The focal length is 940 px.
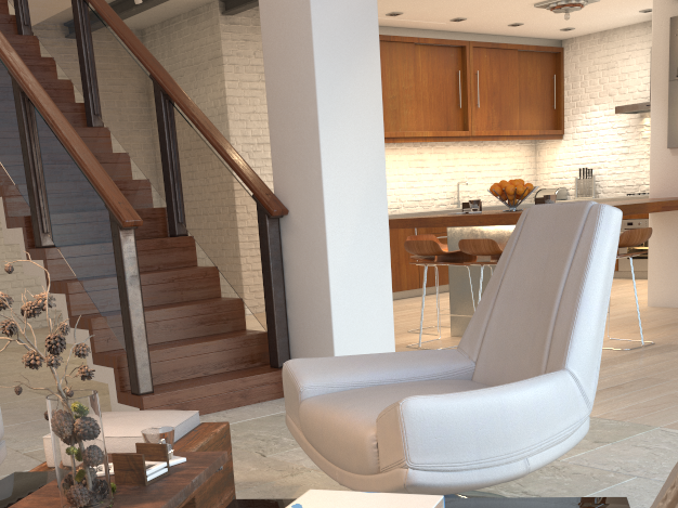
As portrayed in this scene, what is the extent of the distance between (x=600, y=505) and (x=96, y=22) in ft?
18.3

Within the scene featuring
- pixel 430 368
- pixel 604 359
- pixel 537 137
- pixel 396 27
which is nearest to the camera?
pixel 430 368

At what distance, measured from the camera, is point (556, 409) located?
2.73m

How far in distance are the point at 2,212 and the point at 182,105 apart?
50.9 inches

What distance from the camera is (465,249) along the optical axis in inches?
257

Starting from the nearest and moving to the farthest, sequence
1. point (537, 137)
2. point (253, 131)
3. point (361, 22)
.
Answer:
point (361, 22)
point (253, 131)
point (537, 137)

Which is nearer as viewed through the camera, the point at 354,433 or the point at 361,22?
the point at 354,433

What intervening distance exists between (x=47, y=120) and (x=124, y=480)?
3359mm

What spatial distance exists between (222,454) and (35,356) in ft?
2.23

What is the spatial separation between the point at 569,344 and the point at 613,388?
2.32 metres

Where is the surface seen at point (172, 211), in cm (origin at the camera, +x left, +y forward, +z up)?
(105, 616, 26)

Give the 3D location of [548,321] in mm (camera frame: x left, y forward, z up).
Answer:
(-662, 3013, -211)

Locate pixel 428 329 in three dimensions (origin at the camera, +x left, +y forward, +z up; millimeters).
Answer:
(-740, 7867, -623)

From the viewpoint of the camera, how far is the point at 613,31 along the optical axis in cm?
1181

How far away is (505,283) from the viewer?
3.31 meters

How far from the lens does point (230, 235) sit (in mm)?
5740

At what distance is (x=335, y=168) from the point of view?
5.16m

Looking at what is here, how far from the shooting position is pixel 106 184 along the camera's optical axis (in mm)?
4937

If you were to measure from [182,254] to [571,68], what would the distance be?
7598 millimetres

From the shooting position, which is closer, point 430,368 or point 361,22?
point 430,368

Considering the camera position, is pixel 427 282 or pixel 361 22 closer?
pixel 361 22

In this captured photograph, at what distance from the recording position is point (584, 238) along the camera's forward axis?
9.87ft

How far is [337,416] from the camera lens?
2.88 metres
